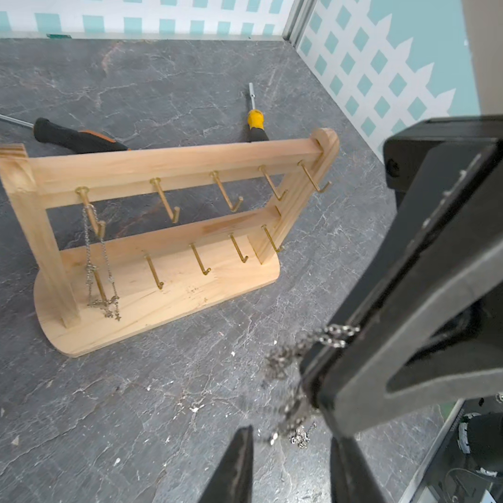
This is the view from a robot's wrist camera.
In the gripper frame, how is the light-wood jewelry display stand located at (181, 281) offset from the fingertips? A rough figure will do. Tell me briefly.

Shift 12 centimeters left, 8 centimeters down and 24 centimeters forward.

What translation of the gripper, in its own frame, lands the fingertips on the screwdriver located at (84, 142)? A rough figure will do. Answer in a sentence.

It's 23 centimeters left, 5 centimeters up and 31 centimeters forward in the gripper's frame.

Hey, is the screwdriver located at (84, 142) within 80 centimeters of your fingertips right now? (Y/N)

Y

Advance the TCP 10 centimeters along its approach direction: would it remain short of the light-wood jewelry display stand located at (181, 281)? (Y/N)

Y

